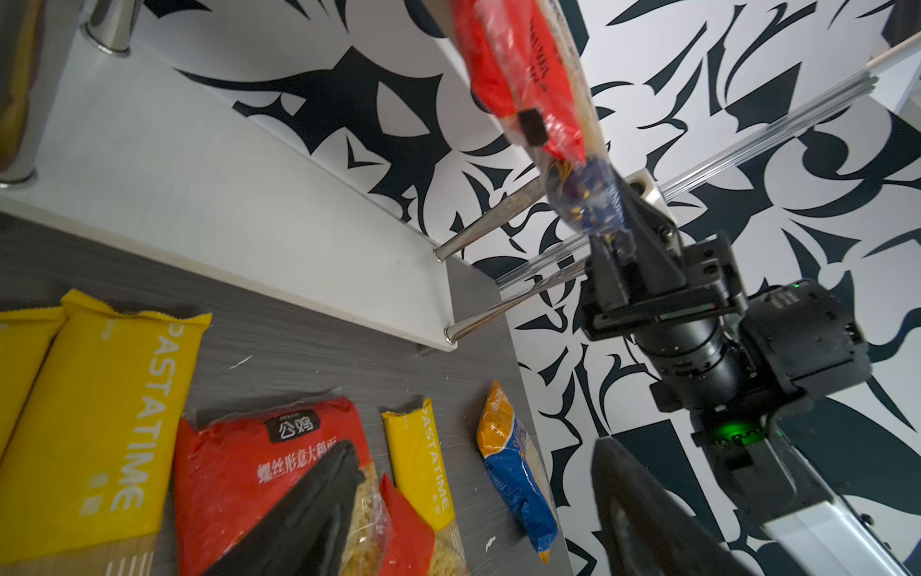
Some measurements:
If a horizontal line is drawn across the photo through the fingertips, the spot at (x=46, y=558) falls below it.
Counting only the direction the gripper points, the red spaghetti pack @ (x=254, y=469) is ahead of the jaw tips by 10.5 cm.
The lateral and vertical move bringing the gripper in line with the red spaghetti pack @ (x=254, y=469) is 17.4 cm to the left and 16.0 cm down.
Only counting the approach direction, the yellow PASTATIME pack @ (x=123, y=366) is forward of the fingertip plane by 12.1 cm.
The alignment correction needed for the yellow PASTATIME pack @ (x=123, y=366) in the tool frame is 25.5 cm to the left and 7.4 cm down.
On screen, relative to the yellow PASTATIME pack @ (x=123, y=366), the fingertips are lower.
